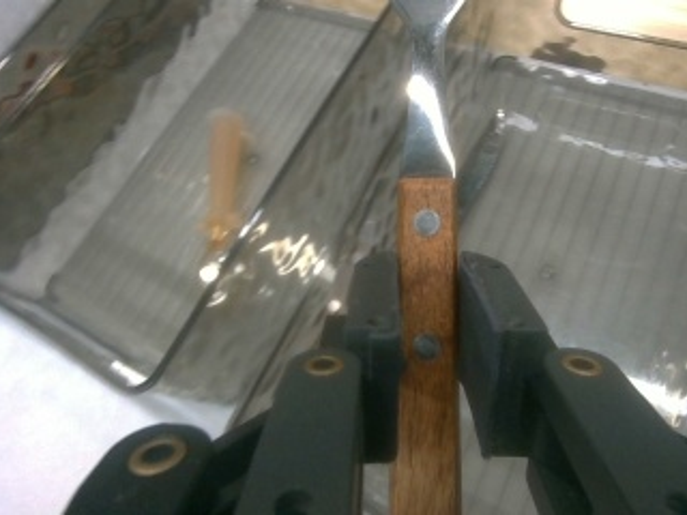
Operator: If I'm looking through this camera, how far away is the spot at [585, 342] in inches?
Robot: 8.2
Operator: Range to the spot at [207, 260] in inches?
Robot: 10.8
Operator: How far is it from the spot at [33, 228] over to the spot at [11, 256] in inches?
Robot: 0.9
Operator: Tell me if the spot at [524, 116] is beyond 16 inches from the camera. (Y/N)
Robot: N.
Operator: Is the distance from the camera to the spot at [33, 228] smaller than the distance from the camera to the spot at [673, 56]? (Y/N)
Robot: N.
